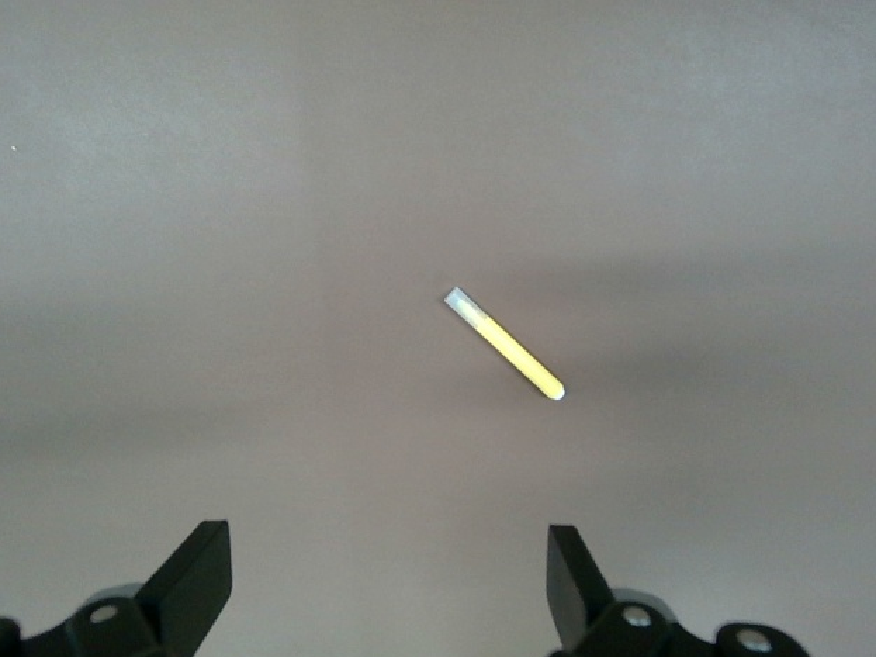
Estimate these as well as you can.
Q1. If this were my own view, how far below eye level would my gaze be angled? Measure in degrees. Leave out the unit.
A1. 74

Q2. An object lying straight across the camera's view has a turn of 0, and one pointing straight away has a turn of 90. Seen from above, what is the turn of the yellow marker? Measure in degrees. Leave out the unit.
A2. 44

